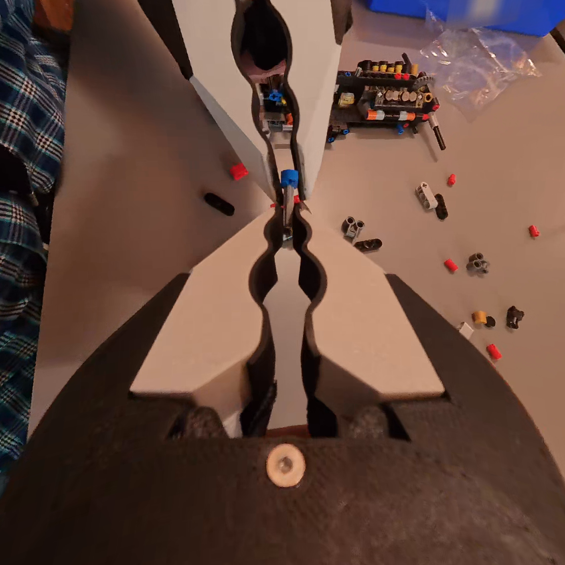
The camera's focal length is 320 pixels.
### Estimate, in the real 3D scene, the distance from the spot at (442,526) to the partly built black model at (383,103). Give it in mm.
289 millimeters

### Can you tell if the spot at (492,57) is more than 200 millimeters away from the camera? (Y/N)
Y

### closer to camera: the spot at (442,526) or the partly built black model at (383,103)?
The spot at (442,526)

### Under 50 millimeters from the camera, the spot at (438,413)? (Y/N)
N

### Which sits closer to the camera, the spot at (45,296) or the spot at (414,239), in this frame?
The spot at (45,296)

